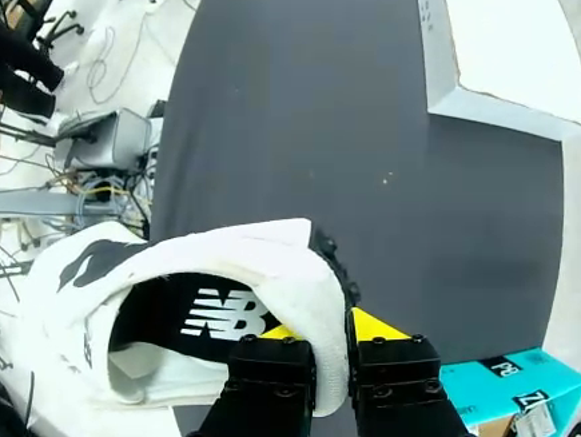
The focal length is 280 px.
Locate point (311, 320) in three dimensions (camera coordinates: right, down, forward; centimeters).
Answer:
(0.7, 3.6, 9.6)

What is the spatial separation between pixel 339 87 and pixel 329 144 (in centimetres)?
9.0

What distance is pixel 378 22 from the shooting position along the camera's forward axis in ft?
1.204

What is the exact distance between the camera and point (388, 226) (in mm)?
372

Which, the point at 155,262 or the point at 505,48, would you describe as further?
the point at 505,48

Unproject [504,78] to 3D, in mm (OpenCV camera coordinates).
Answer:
(268, -184, 254)

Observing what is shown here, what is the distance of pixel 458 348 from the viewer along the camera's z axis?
361 millimetres

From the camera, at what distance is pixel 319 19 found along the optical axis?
0.378 m

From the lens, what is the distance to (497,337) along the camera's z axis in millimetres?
352

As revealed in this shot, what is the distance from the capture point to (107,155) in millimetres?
892

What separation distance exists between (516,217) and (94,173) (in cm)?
136.2

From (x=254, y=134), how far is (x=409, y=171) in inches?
8.91

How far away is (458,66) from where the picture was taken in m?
0.260

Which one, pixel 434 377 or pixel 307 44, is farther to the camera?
pixel 307 44

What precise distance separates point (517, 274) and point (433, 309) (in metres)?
0.165

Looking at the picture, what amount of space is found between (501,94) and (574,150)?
283mm

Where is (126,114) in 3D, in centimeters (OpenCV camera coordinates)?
(-66.4, -39.3, 92.6)

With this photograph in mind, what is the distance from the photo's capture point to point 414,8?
358 mm

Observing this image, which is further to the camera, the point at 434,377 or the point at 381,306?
the point at 381,306

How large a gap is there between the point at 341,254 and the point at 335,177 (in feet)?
0.348

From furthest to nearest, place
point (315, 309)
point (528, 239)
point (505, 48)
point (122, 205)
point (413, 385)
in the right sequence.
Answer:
point (122, 205), point (528, 239), point (505, 48), point (315, 309), point (413, 385)

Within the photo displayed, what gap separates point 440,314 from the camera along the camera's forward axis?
365mm

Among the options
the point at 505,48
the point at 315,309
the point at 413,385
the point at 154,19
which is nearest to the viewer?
the point at 413,385
